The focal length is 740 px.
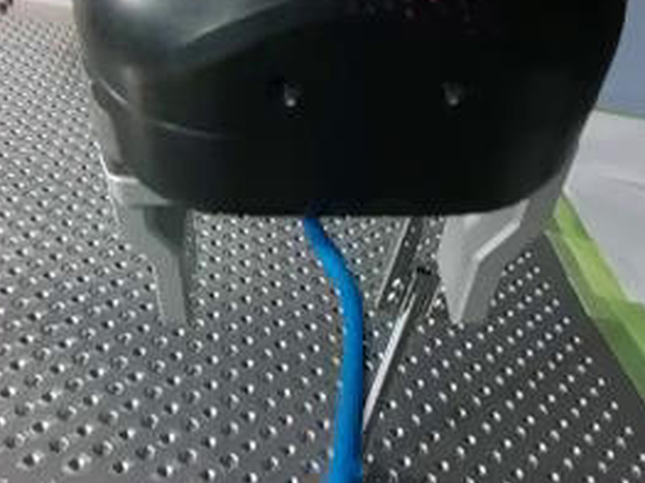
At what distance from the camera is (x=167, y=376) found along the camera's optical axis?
15.26 inches

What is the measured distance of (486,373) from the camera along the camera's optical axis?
0.45 m

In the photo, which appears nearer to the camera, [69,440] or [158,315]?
[69,440]

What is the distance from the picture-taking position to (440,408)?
1.368 feet

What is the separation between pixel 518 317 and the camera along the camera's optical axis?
1.680 ft

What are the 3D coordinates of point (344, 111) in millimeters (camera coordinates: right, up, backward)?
(2, 15, -85)

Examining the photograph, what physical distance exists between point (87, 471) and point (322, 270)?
0.744 ft

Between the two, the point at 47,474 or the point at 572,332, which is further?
the point at 572,332

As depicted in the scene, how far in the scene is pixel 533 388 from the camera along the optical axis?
17.77 inches

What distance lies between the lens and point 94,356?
388 mm

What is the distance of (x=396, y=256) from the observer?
0.948ft

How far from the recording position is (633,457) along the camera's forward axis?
420 mm

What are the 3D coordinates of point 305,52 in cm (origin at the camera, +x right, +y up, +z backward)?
(-0.2, 2.0, -7.9)

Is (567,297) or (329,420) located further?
(567,297)

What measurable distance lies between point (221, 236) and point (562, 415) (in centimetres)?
24.5

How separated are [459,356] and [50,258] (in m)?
0.26
